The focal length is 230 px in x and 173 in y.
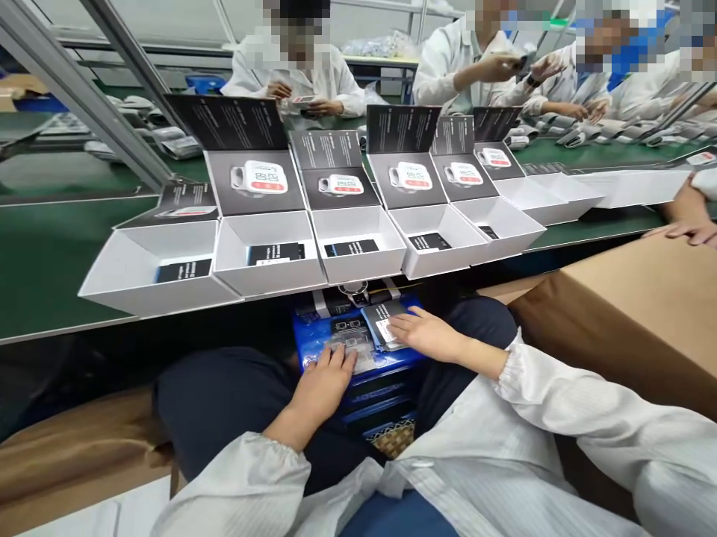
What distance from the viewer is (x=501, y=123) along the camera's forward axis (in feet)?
1.392

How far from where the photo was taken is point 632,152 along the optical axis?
0.861 m

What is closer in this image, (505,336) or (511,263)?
(505,336)

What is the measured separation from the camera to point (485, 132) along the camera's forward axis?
442 millimetres

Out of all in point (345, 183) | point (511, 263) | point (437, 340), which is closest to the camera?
point (437, 340)

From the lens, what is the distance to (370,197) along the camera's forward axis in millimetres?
392

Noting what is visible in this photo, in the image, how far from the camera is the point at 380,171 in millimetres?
374

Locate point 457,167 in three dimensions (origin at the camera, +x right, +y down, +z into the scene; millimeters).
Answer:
(188, -254, 409)

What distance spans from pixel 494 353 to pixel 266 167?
496 mm

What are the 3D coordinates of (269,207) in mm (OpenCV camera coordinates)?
(-126, -120, 363)

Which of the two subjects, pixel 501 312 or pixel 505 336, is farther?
pixel 501 312

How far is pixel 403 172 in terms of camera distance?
377 mm

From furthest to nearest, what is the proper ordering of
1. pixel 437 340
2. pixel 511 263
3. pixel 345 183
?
1. pixel 511 263
2. pixel 345 183
3. pixel 437 340

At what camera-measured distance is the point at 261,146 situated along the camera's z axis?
0.358 metres

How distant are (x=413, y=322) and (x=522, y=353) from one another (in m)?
0.165

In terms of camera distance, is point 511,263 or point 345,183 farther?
point 511,263

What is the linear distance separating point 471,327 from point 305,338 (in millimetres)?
333

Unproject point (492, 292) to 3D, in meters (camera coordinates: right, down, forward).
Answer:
(0.353, 0.084, 0.568)

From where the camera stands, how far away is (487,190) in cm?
39.9

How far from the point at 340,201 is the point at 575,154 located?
1.198 m

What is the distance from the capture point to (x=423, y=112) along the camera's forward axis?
329 mm

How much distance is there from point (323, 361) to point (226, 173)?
16.55 inches

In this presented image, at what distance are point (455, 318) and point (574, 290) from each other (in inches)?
8.26
